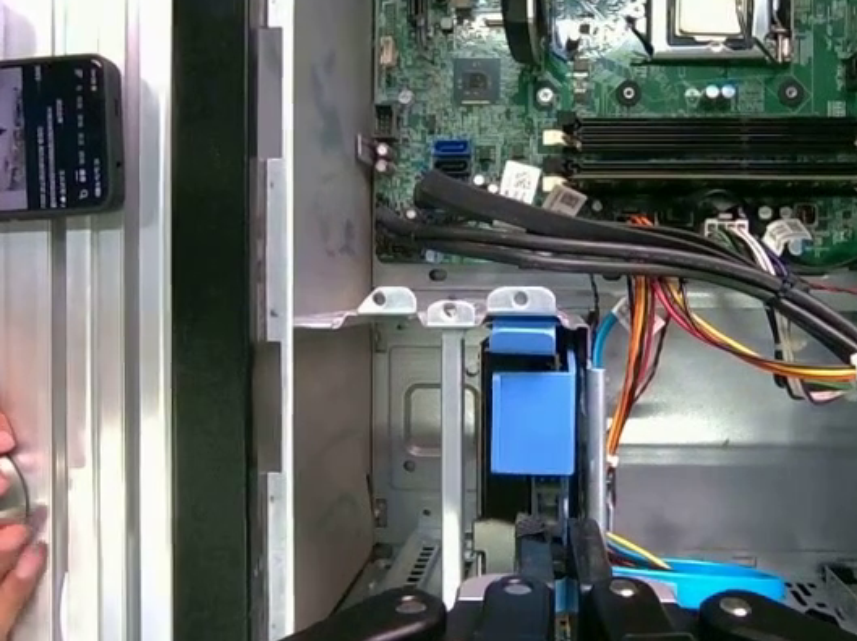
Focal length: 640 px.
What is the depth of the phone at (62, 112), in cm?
31.8
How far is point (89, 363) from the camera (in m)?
0.331
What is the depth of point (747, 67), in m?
0.294
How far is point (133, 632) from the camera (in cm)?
33.1
